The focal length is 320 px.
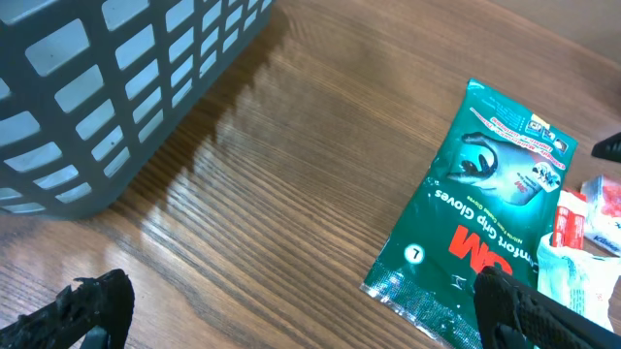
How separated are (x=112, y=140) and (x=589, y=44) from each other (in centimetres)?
70.1

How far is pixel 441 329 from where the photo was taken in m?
0.23

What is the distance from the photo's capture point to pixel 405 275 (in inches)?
9.40

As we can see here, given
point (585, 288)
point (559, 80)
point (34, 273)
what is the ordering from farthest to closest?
1. point (559, 80)
2. point (585, 288)
3. point (34, 273)

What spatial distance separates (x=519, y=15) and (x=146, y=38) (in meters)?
0.60

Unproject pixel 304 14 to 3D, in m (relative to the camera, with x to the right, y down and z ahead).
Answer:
(-0.009, -0.205, 0.398)

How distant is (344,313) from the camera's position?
22.9cm

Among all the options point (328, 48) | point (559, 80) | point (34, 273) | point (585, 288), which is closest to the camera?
point (34, 273)

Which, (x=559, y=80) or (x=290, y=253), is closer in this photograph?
(x=290, y=253)

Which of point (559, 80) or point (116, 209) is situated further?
point (559, 80)

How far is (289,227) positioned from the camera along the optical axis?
253mm

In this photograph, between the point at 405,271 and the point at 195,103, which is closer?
the point at 405,271

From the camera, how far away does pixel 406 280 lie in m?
0.24

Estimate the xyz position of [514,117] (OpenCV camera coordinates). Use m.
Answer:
(0.227, -0.064, 0.349)

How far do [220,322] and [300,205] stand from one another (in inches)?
4.14

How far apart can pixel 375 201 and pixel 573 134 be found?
1.012ft

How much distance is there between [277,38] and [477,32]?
31.5cm

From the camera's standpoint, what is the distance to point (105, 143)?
0.581ft

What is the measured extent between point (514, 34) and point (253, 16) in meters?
0.43

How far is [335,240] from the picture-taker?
0.26 metres

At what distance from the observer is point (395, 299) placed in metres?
0.23

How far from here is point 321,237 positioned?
0.836ft

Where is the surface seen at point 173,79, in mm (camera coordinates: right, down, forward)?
(-101, -71, 230)
